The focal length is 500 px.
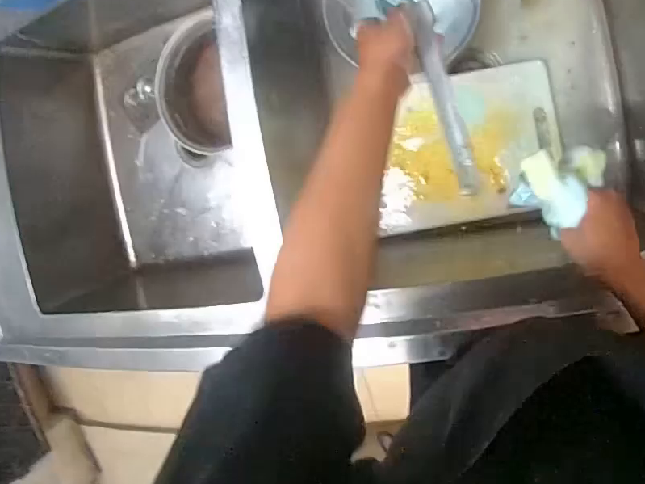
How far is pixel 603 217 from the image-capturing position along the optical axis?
1.354 ft

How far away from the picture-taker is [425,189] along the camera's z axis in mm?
827

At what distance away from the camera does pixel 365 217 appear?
1.347 ft

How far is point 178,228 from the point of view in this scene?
1.027 metres

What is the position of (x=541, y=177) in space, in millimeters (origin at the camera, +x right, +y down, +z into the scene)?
(206, -61, 435)

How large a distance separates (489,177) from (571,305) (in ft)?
1.283

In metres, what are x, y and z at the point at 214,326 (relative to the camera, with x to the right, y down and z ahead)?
(-0.157, 0.120, 0.695)

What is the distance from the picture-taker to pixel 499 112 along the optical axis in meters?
0.766

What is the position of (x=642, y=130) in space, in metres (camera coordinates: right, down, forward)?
(0.521, -0.181, 0.678)

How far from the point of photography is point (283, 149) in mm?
670

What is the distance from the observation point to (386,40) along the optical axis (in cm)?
42.2

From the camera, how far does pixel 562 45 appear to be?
0.715 m

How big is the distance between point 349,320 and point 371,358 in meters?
0.236

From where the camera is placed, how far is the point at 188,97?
2.914 ft
